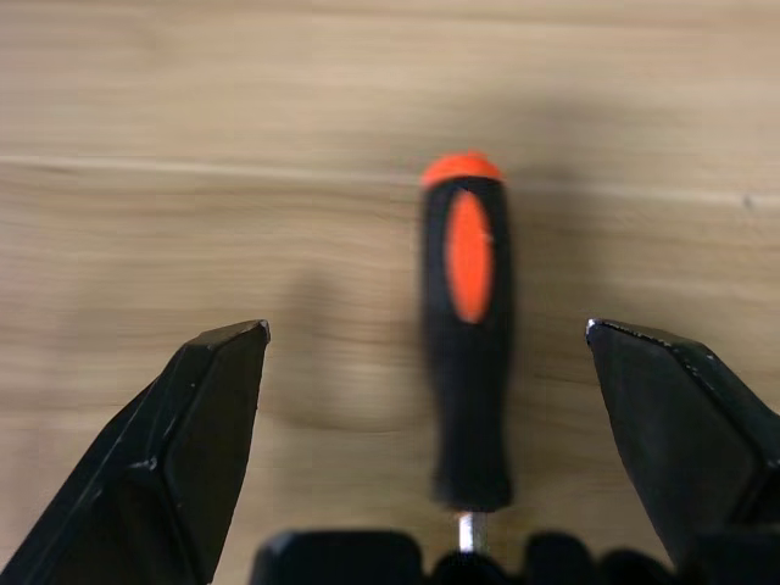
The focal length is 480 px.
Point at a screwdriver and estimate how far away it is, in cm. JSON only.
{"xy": [467, 246], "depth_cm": 11.7}
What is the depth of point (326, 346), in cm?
13.3
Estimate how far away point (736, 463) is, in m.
0.063
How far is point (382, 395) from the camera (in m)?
0.128
